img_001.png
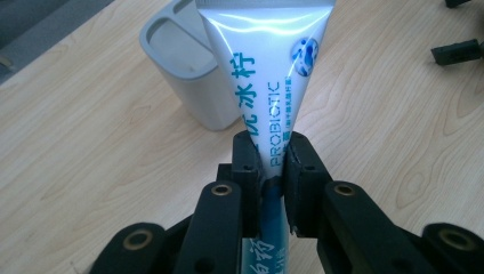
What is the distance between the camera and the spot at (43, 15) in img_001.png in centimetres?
125.9
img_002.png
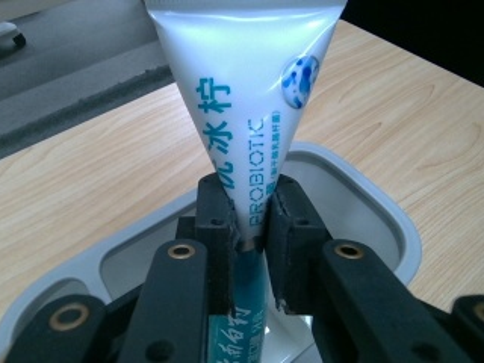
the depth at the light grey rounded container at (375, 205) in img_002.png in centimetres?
14.2
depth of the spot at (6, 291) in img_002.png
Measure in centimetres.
21.4
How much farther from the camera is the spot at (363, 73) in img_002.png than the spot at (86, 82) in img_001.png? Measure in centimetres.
6.3
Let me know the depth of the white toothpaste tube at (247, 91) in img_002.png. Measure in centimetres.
7.5
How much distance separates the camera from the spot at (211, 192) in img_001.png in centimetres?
7.1
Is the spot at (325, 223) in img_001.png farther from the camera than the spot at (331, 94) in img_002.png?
No
